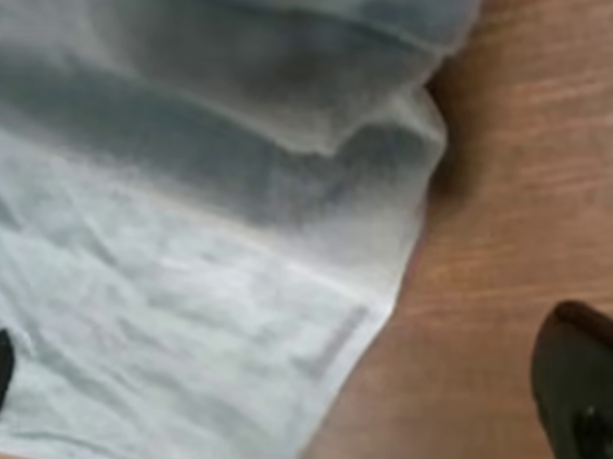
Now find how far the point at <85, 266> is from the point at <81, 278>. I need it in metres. 0.005 metres
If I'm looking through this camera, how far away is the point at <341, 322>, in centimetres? Estimated at 13.9 centimetres.
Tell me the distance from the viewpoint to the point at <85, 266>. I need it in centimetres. Estimated at 14.9 centimetres.
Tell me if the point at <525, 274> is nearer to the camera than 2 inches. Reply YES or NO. NO
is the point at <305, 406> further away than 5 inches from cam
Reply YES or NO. YES
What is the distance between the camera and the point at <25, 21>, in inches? Depth: 4.1 inches.
